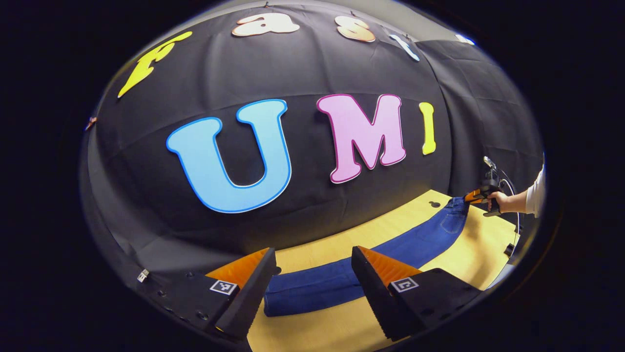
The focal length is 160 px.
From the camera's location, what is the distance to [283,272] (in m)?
0.496

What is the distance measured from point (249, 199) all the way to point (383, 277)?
39.4cm

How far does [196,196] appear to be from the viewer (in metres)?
0.362

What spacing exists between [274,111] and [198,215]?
0.417 metres

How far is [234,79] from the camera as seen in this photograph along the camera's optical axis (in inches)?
11.67

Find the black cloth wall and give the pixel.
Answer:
(302, 225)

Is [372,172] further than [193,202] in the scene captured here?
Yes

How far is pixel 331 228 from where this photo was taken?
0.580m

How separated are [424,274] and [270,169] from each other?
0.399 metres

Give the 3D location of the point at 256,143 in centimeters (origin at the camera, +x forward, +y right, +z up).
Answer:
(37.3, -14.2, 10.0)

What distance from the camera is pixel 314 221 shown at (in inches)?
20.93

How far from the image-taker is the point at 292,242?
0.554 meters

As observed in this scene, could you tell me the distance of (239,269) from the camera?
0.093m

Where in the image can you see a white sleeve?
(537, 190)

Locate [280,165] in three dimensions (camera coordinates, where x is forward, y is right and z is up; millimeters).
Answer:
(409, -85, 40)

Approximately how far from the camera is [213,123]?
1.041ft

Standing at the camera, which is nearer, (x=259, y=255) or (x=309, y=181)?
(x=259, y=255)

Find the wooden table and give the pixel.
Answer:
(468, 259)

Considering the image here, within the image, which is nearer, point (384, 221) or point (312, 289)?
point (312, 289)

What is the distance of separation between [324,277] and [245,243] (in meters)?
0.312
